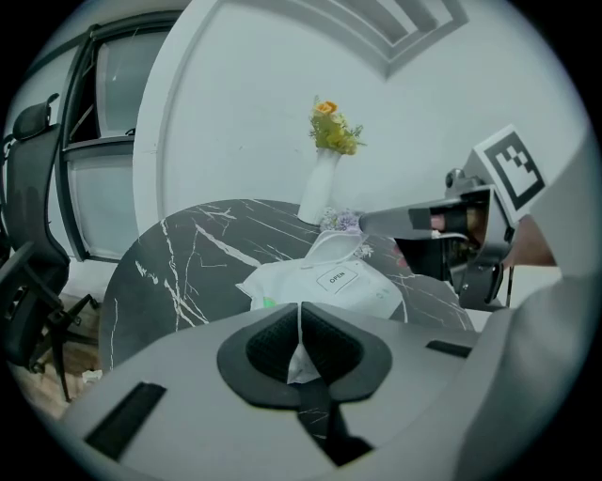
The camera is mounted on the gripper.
In terms of distance to the camera, which is greater: the spot at pixel column 398, row 206 or the wet wipes pack at column 324, row 281?

spot at pixel column 398, row 206

Can you tell if the lid at column 340, row 247 is more than 30 cm away from the camera? (Y/N)

N.

Give me the range from the camera to the black marble table at column 187, row 253. Give it in cm. Roughly is fine. Digits only.

19

What's the spatial distance between the wet wipes pack at column 324, row 281 and the black marble table at column 187, row 253? Give it in cm. Roughly is fine. Digits only.

21

Range to the spot at pixel column 223, row 191? Give it in cm. Roughly is fine. Digits only.

53

Quick one: depth of the spot at pixel column 388, row 203? Give it in cm. Roughly is fine. Digits only.

60

Say the depth of the spot at pixel column 324, row 269. Give it in cm. Roughly is fine. Digits only.

15

depth of the spot at pixel column 228, row 262
Give it in cm. Roughly is fine. Digits only.

20

